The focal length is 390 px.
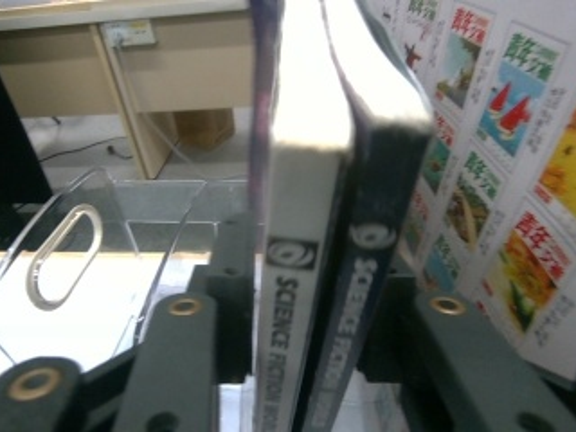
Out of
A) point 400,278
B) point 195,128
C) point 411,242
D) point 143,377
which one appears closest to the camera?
point 143,377

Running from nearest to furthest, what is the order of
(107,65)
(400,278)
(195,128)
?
(400,278)
(107,65)
(195,128)

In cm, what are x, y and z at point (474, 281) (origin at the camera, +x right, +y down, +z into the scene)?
(6.1, 2.2, 13.2)

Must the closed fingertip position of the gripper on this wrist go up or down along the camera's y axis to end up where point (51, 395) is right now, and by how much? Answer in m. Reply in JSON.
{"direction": "down", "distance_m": 0.018}

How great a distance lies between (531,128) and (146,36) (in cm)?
142.1

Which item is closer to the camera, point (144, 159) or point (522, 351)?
point (522, 351)

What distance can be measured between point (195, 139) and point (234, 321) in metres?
1.840

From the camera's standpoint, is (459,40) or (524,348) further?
(459,40)

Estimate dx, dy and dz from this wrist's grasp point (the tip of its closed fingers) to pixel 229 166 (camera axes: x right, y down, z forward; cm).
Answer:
(-25.9, -22.3, 158.9)

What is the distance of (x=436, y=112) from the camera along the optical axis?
151 mm

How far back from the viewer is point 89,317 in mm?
347

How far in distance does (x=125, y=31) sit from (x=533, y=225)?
4.782ft

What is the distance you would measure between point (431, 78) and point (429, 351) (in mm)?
120

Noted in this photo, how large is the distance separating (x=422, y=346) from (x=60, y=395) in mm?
56

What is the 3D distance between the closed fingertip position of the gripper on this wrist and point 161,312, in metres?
0.053

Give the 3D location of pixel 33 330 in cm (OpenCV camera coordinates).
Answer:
(-23.4, 10.5, 34.1)

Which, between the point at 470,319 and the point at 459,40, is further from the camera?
the point at 459,40

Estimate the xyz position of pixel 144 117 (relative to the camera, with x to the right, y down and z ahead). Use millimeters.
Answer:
(-585, -401, 1555)

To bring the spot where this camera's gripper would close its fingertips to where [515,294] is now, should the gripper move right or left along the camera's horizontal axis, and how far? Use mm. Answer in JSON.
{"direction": "right", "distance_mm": 62}

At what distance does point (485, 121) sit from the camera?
0.123 meters

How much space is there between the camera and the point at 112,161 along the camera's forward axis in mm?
1804

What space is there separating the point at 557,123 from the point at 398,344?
0.213 feet

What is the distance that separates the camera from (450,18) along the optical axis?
0.135 m

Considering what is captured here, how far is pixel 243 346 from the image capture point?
7.6cm

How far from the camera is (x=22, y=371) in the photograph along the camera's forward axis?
5.4 cm

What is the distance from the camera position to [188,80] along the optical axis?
138.4cm

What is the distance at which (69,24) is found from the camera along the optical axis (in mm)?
1252
